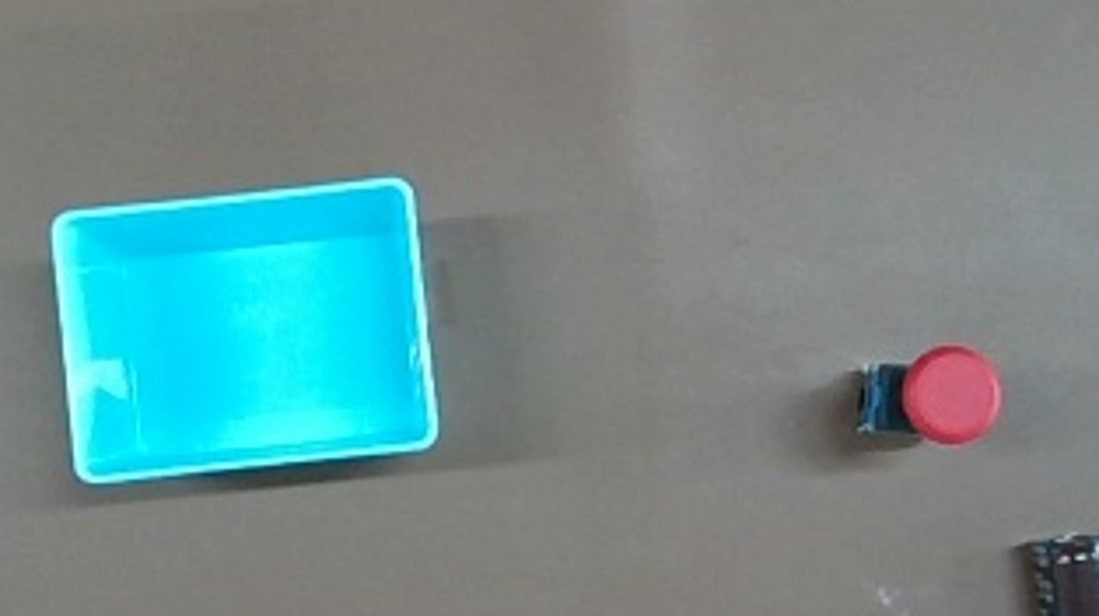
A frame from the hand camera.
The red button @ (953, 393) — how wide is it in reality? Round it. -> 4 centimeters.
